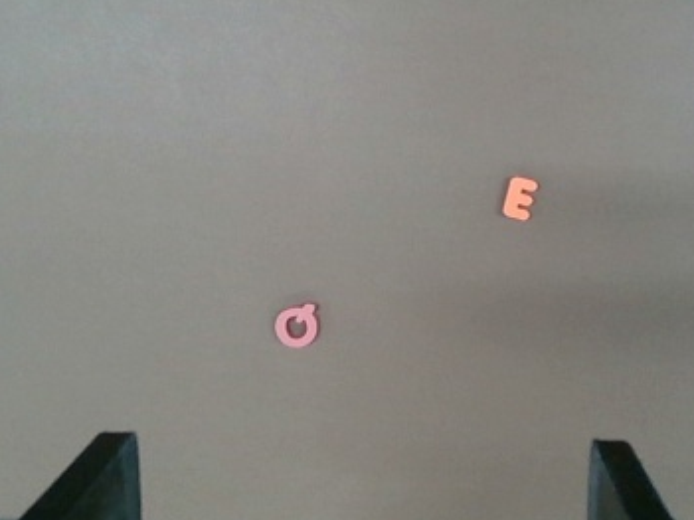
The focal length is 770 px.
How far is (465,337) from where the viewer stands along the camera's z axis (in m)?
0.619

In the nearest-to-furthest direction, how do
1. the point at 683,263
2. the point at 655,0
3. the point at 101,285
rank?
the point at 655,0, the point at 683,263, the point at 101,285

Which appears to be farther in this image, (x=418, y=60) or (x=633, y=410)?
(x=633, y=410)

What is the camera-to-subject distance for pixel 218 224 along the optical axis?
616 millimetres

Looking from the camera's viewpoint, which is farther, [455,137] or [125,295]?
[125,295]

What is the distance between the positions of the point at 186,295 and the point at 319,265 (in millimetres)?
109

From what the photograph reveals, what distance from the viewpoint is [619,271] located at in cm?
59.8

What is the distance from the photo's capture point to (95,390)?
2.140 feet

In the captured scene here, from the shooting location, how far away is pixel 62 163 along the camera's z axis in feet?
2.021

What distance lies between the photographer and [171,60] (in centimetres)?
59.3

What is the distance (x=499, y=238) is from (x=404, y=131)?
113 mm

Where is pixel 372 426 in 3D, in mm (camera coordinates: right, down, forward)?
(22, 134, 640)

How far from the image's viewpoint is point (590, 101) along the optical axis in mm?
573

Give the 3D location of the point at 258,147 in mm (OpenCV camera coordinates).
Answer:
(-68, -89, 601)

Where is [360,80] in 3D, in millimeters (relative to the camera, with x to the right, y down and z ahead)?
(11, -139, 584)

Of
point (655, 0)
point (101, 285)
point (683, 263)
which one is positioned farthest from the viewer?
point (101, 285)

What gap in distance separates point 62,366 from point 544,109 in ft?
1.436

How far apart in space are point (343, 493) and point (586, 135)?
1.154ft

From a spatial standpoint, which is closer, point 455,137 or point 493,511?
point 455,137

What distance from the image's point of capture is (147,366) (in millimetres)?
645

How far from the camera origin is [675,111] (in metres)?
0.569

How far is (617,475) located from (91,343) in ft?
1.869

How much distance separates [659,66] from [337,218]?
278 millimetres
